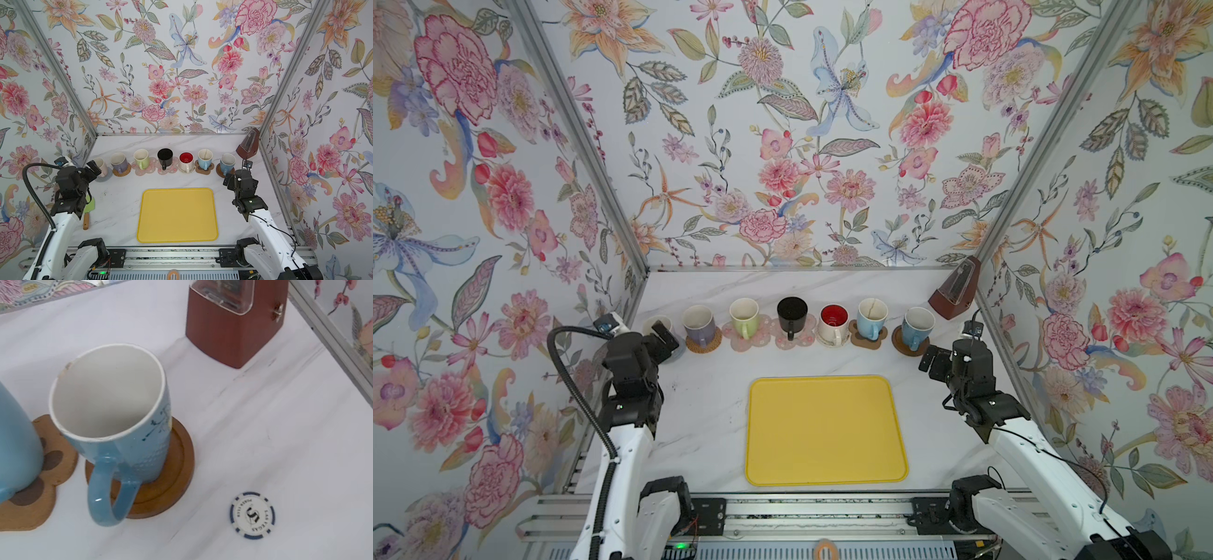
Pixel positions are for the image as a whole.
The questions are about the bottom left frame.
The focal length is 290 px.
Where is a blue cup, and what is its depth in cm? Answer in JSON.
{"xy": [111, 401], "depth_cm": 25.1}
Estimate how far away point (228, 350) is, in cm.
33.8
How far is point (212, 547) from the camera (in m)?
0.252
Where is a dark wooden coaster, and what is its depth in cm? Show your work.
Position in the image: (174, 474)
Endpoints: (150, 516), (189, 434)
Size in the image = √((189 - 150)² + (516 - 434)²) = 91 px
Physical size ≈ 8.4 cm
Distance from the camera = focal length × physical size / size in the image = 290 × 8.4 / 91 = 26.8 cm
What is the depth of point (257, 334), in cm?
33.7
